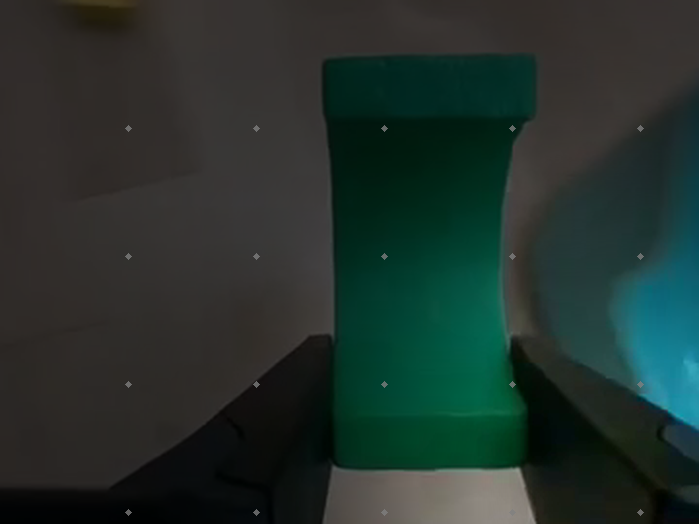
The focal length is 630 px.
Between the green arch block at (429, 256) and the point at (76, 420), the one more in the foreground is the green arch block at (429, 256).
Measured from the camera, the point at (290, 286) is 25 centimeters away.
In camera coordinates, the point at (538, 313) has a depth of 27 centimeters.
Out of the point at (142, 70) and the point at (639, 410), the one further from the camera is the point at (142, 70).
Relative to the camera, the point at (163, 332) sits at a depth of 24 centimeters.
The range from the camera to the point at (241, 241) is 25 centimeters.
